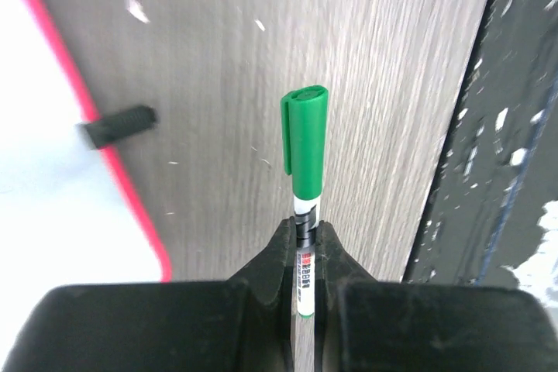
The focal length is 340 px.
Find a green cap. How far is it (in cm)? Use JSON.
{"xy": [304, 104], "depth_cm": 10.0}
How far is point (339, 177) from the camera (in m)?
0.22
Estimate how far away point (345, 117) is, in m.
0.21
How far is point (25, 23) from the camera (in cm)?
14.2
